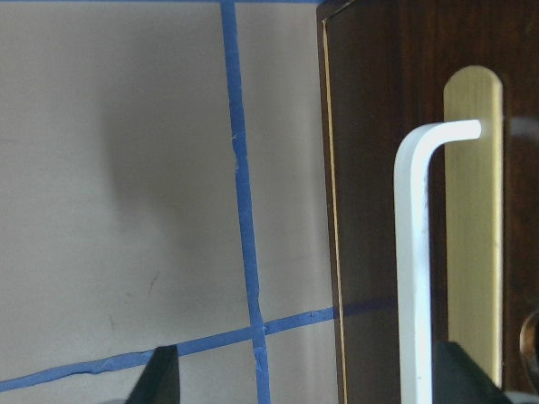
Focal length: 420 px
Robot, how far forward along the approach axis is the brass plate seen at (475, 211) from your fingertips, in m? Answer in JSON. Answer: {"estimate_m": 0.014}
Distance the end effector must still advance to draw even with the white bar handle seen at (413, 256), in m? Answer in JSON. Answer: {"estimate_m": 0.006}
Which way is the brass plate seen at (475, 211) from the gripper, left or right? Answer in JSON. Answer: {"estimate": "right"}
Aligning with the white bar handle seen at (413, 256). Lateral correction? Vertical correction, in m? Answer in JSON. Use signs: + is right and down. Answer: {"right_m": 0.042, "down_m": -0.036}
